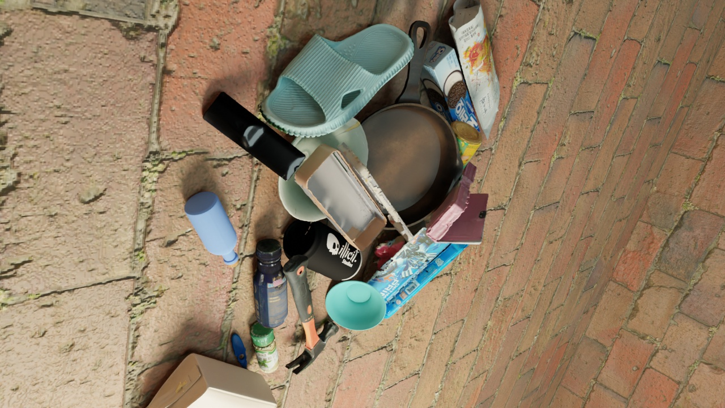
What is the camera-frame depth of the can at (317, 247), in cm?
90.2
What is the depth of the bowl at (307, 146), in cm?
80.7
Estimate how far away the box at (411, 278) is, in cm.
108.4
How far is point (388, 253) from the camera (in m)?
1.05
